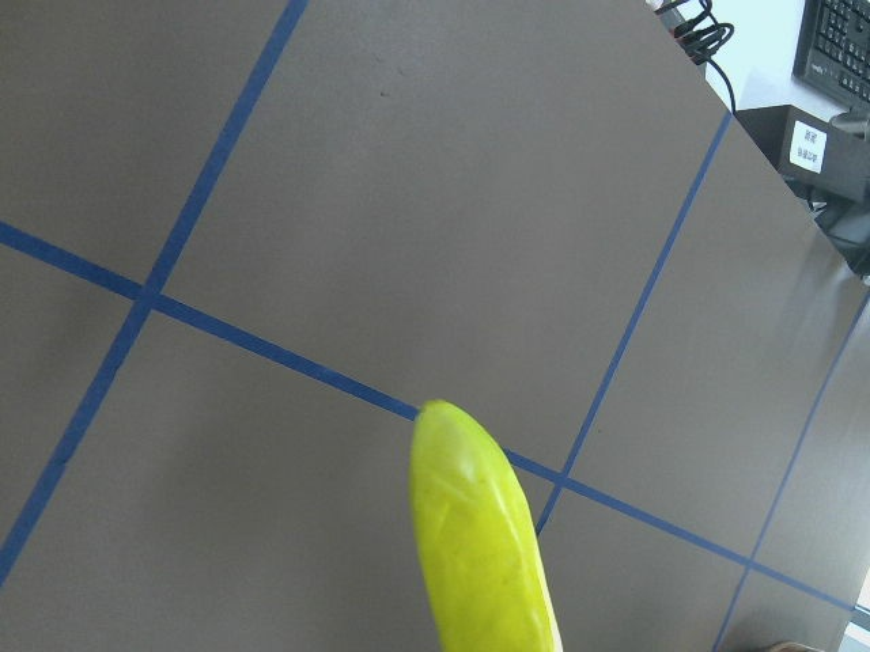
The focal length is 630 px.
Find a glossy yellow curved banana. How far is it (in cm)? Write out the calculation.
Position in the image: (469, 508)
Edges: (417, 545), (531, 518)
Size in the image = sqrt((531 - 417)^2 + (545 - 518)^2) = 117 px
True size ≈ 3.2 cm
Depth = focal length * true size / size in the image = 630 * 3.2 / 117 = 17.2 cm
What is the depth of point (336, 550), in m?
0.47
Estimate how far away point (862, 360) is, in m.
0.89
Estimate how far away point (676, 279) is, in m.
0.63
